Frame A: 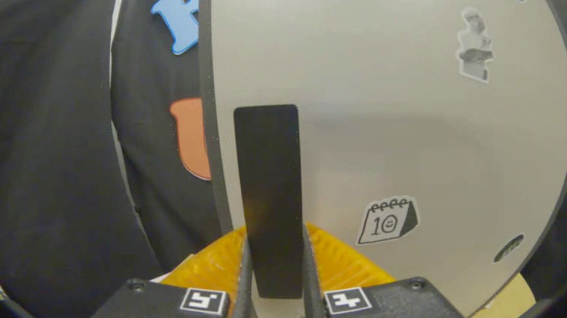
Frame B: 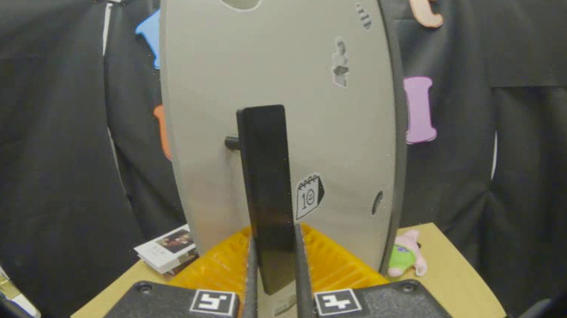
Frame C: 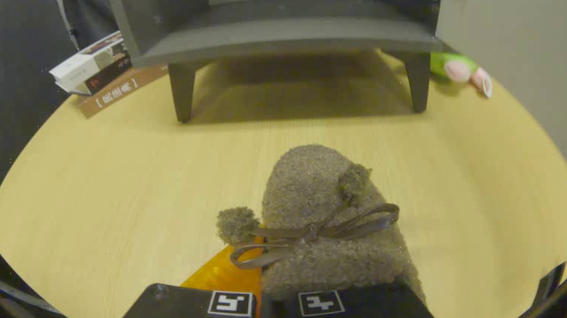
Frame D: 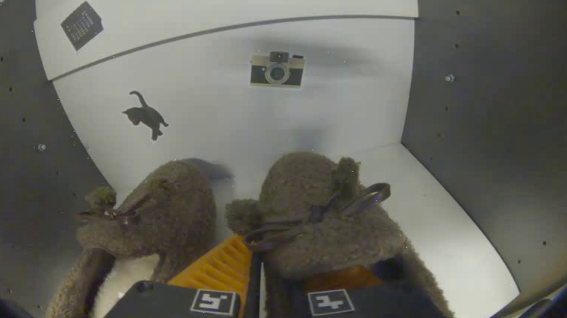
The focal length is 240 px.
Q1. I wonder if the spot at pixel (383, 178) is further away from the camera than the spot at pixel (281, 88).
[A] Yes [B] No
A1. A

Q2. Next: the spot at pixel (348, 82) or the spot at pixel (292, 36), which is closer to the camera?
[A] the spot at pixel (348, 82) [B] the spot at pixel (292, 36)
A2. B

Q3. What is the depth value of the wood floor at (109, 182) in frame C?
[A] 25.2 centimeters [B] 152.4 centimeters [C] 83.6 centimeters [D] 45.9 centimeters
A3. A

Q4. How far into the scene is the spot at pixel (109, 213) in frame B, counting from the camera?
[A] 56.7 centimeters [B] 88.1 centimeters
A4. B

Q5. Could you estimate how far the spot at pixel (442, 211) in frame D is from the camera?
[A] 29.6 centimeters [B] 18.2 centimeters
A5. B

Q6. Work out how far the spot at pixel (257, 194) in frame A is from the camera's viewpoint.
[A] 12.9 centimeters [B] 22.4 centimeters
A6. A

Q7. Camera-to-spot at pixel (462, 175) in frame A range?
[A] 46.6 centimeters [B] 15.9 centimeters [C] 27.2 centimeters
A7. B

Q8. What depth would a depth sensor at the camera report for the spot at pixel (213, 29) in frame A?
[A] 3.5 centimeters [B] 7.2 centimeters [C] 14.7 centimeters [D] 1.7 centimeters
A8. C

